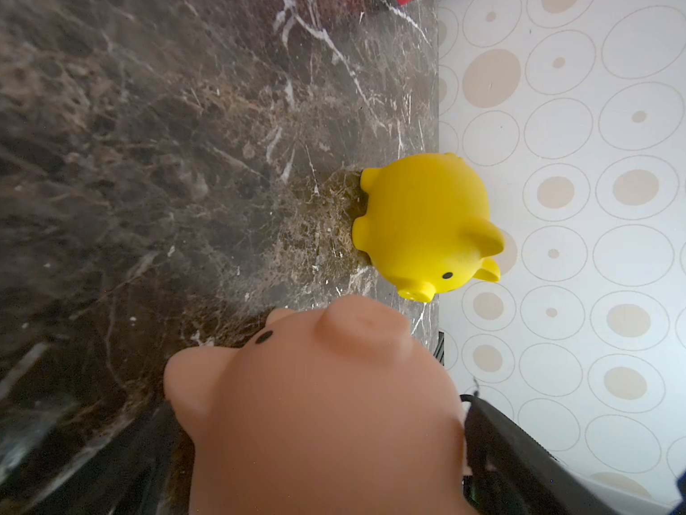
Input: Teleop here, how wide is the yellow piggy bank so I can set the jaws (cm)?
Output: 10.5 cm, roughly.
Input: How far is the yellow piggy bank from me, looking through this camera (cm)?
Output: The yellow piggy bank sits about 22.0 cm away.
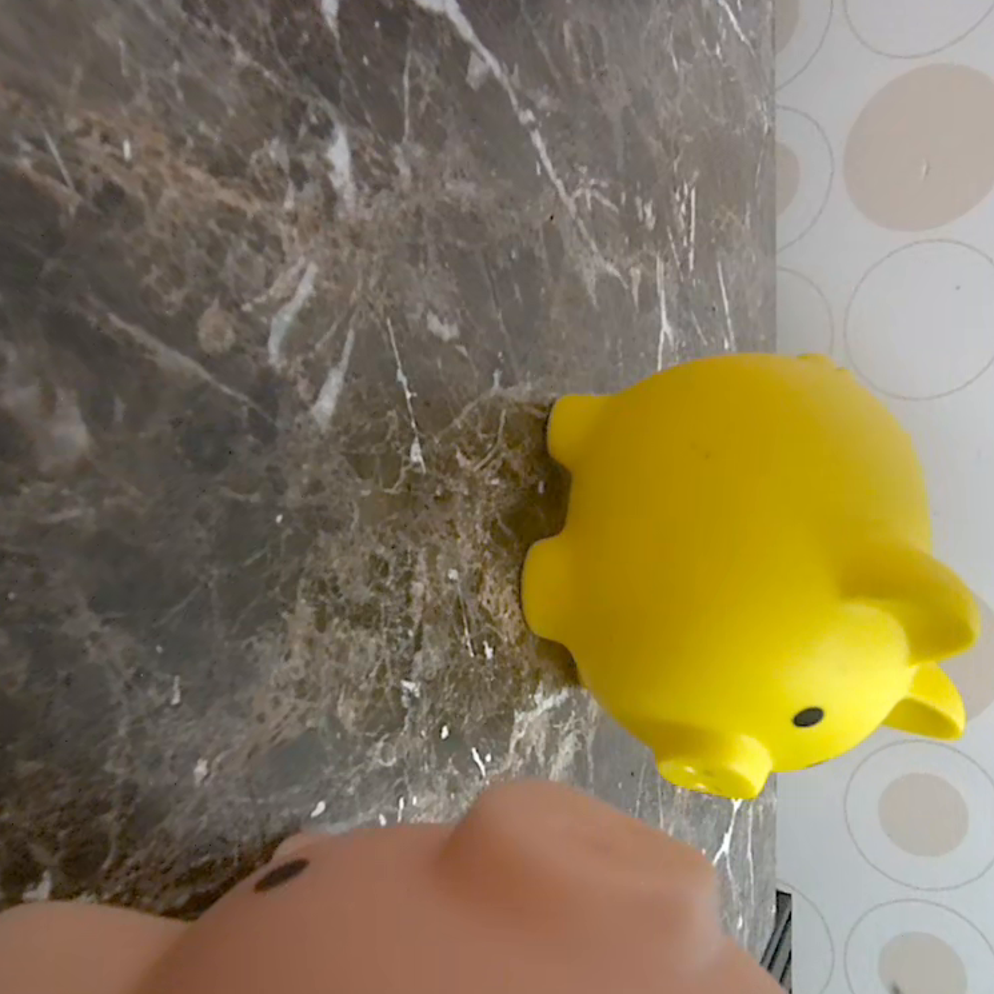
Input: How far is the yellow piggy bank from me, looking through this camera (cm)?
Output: The yellow piggy bank sits about 21.8 cm away.
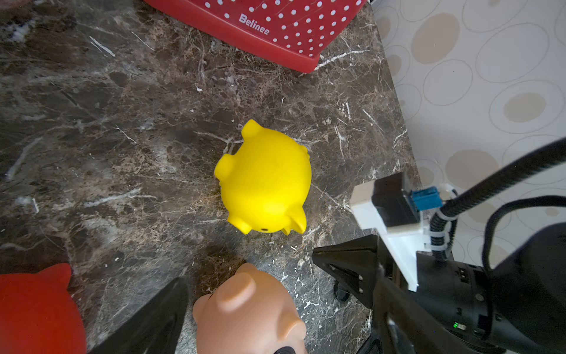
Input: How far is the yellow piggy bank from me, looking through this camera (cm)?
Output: The yellow piggy bank sits about 21.0 cm away.
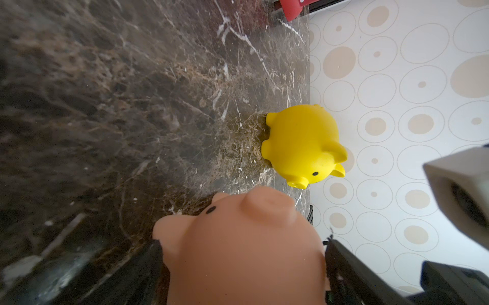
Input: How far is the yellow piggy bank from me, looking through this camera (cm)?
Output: The yellow piggy bank sits about 22.1 cm away.
